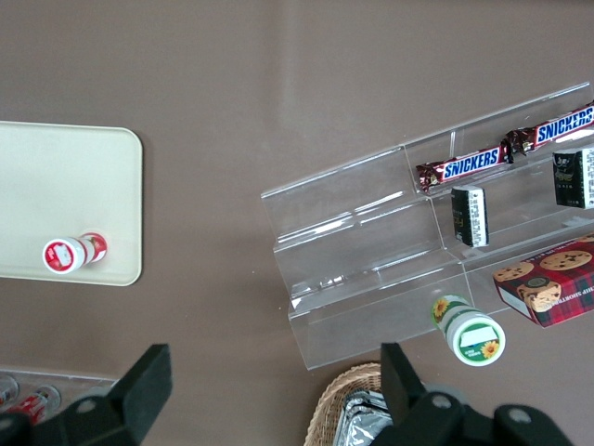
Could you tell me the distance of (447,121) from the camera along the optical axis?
56.3cm

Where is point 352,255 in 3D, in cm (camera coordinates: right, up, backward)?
(8.0, -5.8, -59.5)

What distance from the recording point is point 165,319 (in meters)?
0.629

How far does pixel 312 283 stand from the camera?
600mm

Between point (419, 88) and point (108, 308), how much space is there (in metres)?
0.621

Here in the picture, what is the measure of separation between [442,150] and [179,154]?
411 millimetres

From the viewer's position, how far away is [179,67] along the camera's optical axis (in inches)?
22.36

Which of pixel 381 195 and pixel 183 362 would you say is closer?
pixel 381 195

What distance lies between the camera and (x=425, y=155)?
56.8 centimetres

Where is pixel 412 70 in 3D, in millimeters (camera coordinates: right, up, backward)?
(164, 225, -554)

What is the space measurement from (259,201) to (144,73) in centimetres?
26.4

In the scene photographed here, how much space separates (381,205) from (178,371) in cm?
44.7

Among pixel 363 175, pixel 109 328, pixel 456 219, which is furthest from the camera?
pixel 109 328

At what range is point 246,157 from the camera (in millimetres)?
582

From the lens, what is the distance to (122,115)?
58.3cm

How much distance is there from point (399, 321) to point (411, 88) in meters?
0.342

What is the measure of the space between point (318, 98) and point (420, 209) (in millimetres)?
234

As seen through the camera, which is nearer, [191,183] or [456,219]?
[456,219]

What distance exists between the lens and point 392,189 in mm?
577

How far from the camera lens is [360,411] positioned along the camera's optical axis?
56.8 centimetres

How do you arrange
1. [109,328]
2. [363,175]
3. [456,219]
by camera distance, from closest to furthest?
[456,219]
[363,175]
[109,328]

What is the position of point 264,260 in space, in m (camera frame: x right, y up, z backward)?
(-0.063, -0.066, -0.605)

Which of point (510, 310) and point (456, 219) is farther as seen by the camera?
point (510, 310)
